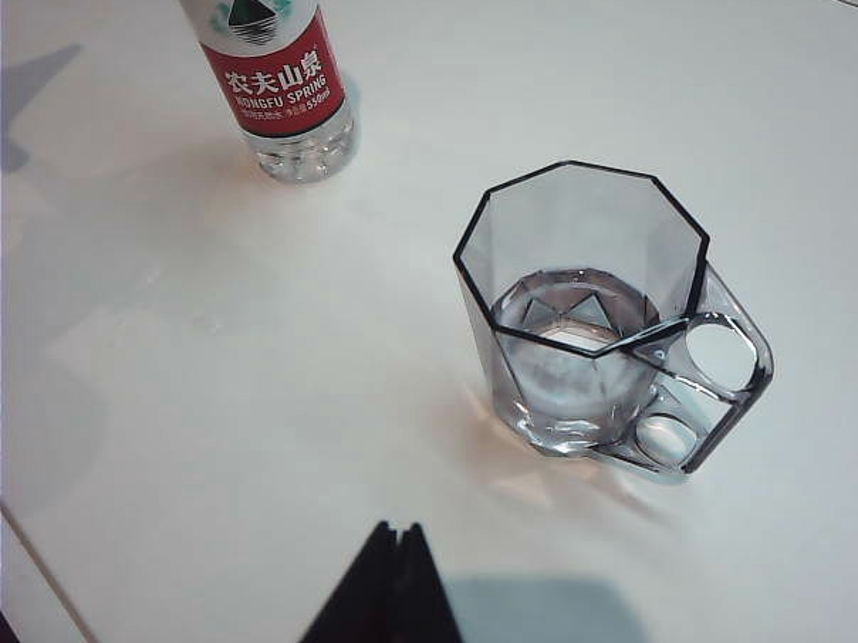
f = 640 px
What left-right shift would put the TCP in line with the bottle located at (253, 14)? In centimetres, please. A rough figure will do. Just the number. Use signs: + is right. -9
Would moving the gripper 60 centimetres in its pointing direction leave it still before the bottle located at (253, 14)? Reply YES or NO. NO
